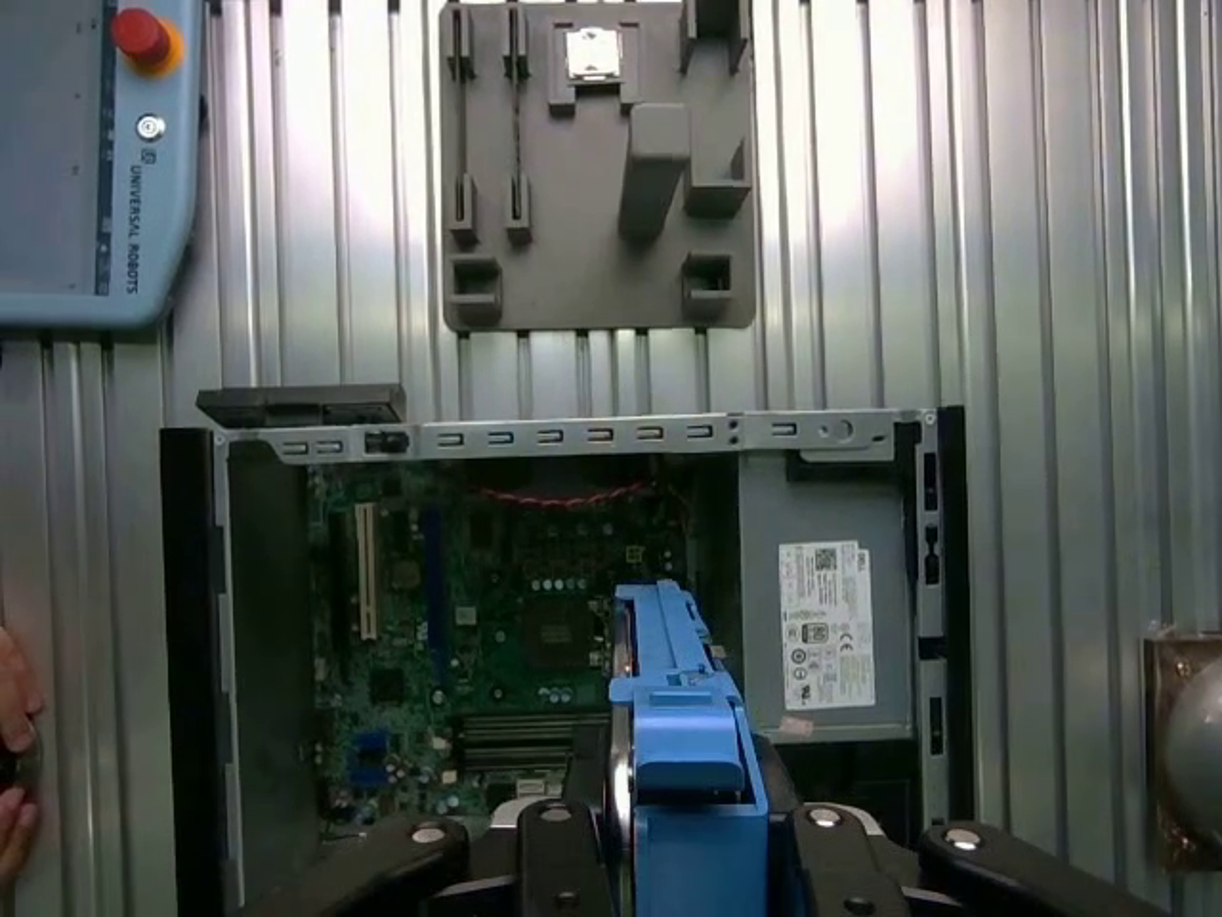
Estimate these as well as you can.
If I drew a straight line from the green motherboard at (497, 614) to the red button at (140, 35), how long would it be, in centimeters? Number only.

41.3

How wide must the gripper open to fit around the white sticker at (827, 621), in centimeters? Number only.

4.3

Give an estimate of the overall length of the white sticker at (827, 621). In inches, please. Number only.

3.0

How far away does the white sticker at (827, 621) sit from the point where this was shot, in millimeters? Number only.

352

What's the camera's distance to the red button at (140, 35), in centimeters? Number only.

44.8

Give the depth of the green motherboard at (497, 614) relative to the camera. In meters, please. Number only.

0.490

